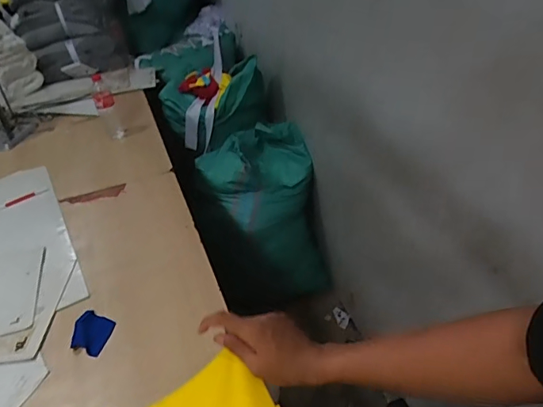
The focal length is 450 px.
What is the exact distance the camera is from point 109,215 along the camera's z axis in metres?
1.21

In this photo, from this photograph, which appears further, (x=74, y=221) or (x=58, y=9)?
(x=58, y=9)

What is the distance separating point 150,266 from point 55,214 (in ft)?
1.27

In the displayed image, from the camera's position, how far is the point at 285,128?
181.0cm

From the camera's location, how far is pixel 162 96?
197.2 cm

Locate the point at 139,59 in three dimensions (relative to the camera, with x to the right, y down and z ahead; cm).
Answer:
(-66.5, -72.7, 229.1)

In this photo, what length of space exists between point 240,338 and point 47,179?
1.06 m

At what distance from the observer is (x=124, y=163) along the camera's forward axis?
1.46 meters

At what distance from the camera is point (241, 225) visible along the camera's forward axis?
1761 millimetres

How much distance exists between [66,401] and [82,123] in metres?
1.21

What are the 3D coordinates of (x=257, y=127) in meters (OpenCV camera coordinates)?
(-0.058, -0.310, 1.860)

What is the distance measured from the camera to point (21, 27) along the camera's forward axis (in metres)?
2.08

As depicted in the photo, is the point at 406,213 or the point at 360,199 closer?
the point at 406,213

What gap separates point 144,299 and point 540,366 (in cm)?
79.9

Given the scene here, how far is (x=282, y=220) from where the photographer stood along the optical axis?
183.8 centimetres

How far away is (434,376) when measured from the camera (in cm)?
46.9

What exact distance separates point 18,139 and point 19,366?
3.597 feet

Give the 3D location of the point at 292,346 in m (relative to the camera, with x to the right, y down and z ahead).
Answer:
(0.027, 0.177, 0.562)

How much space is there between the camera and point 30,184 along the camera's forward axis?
4.442 feet

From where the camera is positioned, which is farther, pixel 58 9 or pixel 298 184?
pixel 58 9

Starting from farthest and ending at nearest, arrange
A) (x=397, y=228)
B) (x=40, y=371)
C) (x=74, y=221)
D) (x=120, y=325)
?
(x=397, y=228) > (x=74, y=221) > (x=120, y=325) > (x=40, y=371)

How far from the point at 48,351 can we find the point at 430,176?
86.8 cm

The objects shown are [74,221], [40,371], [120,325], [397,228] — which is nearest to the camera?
[40,371]
